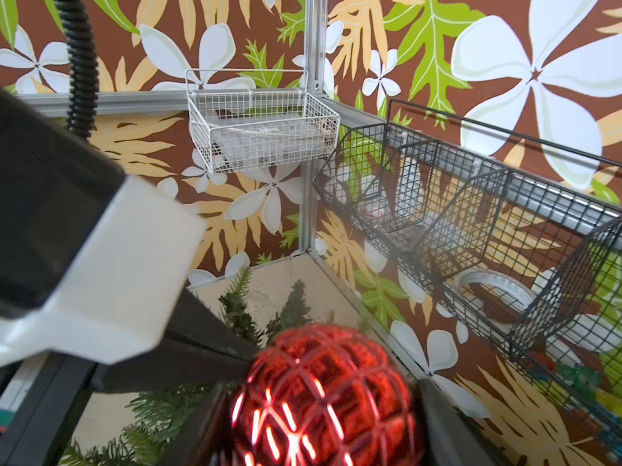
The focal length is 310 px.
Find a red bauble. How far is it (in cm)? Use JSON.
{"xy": [327, 438], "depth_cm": 6.5}
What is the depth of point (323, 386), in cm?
7.1
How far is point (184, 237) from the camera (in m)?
0.07
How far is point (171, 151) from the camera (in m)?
0.64
